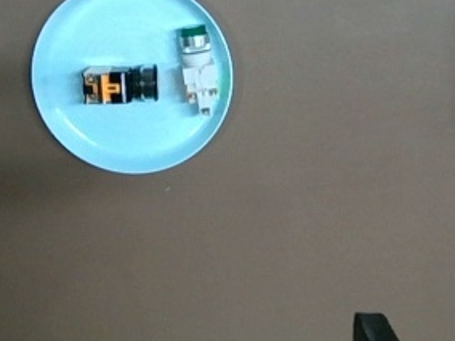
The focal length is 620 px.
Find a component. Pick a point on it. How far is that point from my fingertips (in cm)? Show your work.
Where the fingertips would meet: at (174, 329), depth ≈ 16.4 cm
Component: at (196, 47), depth ≈ 55.6 cm
Ahead = object depth - fingertip depth = 55.6 - 16.4 = 39.2 cm
Right of the fingertips ≈ -0.5 cm
Down from the fingertips ≈ -10.5 cm
Straight-line distance = sqrt(ahead^2 + right^2 + down^2) = sqrt(39.2^2 + (-0.5)^2 + (-10.5)^2) = 40.6 cm
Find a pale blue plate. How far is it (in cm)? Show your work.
Position in the image: (120, 23)
Edges: (32, 76), (233, 76)
Apparent span = 233 - 32 = 201 px
Real span ≈ 18.6 cm
Depth = focal length * real span / apparent span = 620 * 18.6 / 201 = 57.4 cm
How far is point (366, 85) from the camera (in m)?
0.596
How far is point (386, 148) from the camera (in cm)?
61.2
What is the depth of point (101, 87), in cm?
55.8
